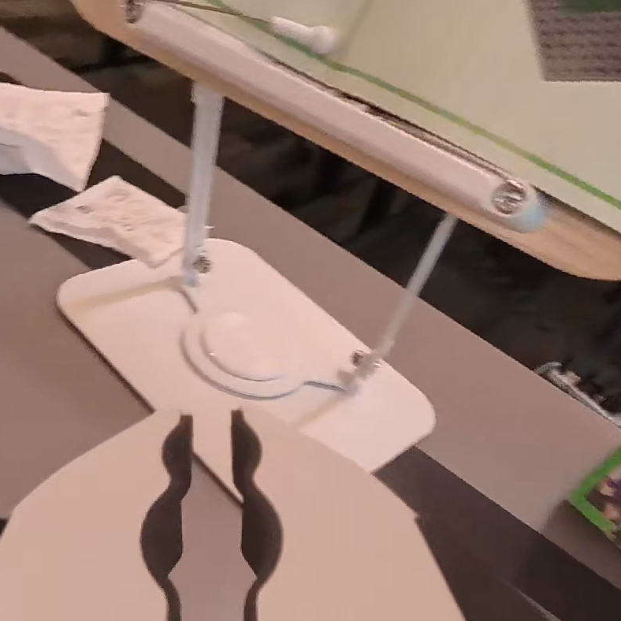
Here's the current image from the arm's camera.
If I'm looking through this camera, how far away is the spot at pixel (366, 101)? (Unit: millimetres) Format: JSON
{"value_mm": 295}
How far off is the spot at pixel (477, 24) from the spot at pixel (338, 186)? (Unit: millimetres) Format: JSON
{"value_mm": 2065}
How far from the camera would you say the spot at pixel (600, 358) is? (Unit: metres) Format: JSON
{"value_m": 1.94}
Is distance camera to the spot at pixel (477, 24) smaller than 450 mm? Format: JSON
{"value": true}
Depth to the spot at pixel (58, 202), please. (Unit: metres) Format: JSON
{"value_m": 0.49}
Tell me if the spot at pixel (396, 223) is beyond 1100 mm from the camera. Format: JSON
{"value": true}
